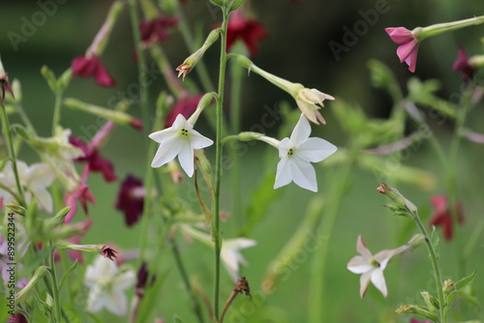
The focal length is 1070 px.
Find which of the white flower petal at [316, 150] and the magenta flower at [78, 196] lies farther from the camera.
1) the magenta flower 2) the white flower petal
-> 1
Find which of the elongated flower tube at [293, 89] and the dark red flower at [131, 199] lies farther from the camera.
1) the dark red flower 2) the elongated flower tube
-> 1
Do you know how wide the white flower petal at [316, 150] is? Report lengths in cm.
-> 1.7 centimeters.
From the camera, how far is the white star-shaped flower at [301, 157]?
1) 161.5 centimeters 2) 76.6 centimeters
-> 2
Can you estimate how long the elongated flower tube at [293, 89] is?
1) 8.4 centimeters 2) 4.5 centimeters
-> 1
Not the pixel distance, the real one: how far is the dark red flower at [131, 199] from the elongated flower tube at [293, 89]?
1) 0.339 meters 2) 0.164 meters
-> 1
